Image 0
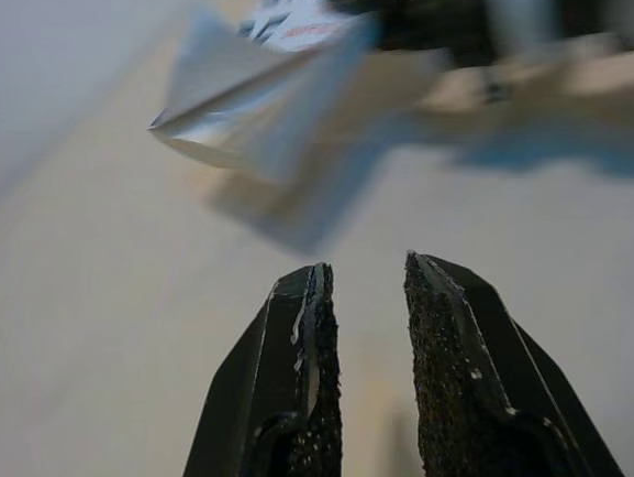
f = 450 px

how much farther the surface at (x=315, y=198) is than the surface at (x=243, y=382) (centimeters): 20.3
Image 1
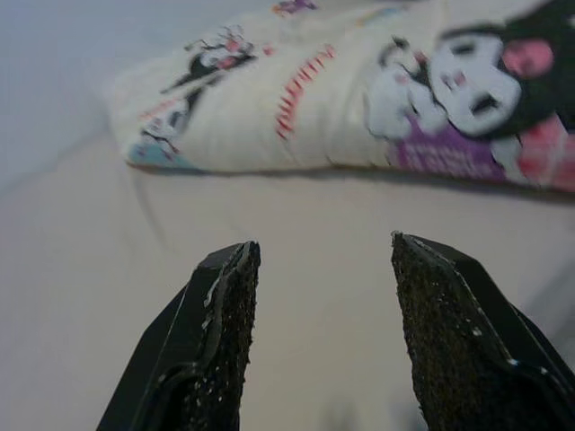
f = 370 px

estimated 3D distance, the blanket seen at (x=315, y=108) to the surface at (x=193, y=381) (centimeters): 37.8
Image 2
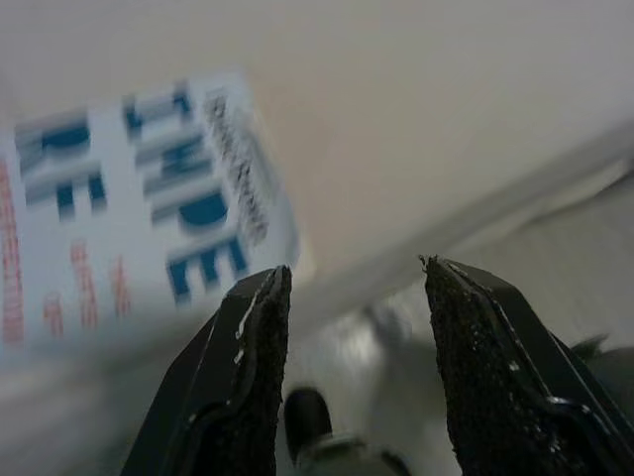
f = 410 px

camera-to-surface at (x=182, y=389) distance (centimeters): 6.5
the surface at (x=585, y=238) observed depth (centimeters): 86.4
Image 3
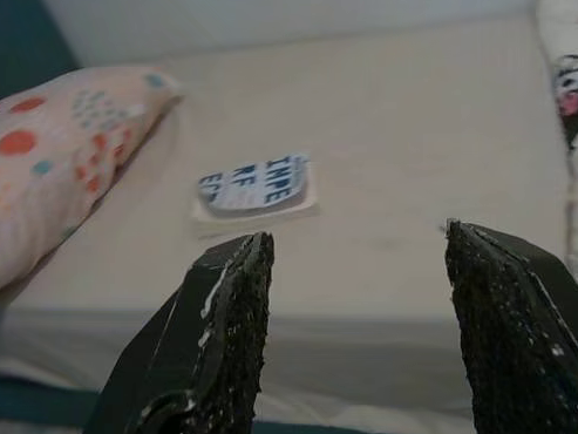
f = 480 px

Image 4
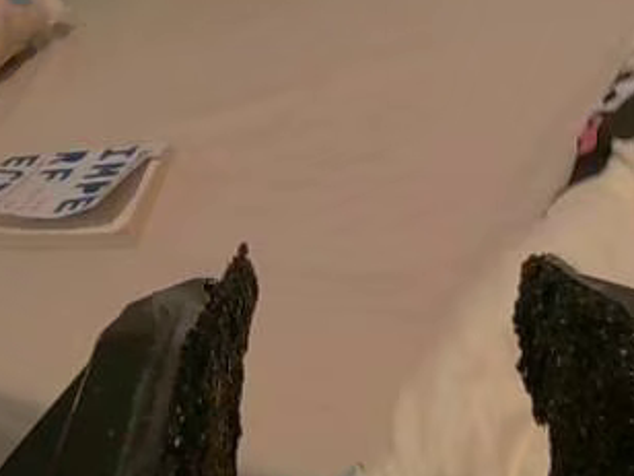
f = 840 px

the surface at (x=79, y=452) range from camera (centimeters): 6.8
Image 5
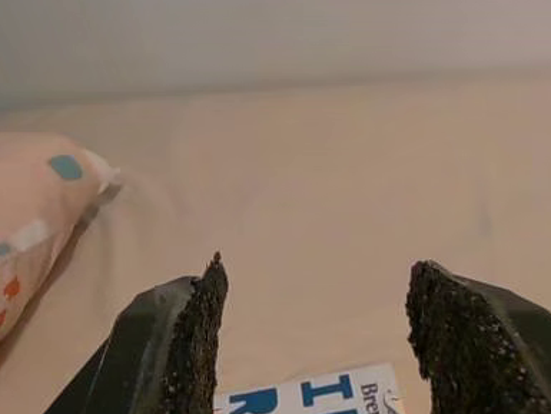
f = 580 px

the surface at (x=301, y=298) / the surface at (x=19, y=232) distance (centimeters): 29.2
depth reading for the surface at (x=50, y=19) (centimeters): 93.5
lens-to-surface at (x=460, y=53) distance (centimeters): 87.1
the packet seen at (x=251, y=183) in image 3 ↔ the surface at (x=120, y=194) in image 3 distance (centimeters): 26.3
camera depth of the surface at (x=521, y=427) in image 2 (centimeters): 6.2
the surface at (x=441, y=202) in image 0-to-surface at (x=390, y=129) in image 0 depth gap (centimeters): 5.2
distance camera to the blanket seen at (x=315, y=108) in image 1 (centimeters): 40.6
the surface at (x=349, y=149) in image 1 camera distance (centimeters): 40.2
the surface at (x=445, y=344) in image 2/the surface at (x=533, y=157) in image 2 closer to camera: surface at (x=445, y=344) in image 2
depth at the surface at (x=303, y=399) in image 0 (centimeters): 6.3
